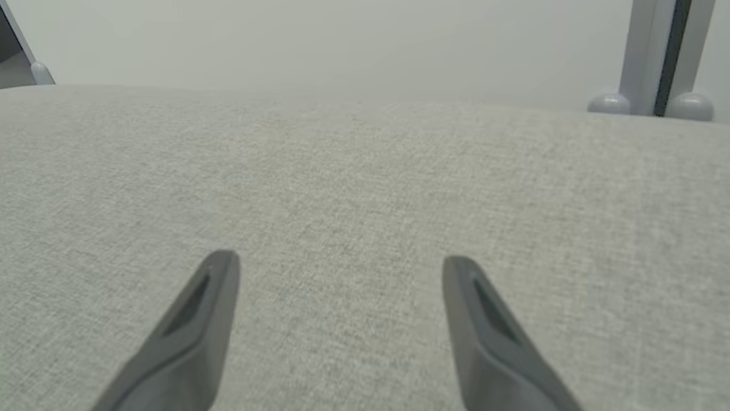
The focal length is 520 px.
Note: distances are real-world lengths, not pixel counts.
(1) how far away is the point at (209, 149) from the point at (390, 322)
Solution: 16.9 cm
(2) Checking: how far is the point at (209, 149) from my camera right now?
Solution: 28.0 cm
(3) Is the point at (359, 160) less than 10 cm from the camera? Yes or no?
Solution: no
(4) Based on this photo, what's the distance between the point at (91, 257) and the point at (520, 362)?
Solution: 18.2 cm
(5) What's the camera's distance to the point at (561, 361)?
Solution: 13.5 cm
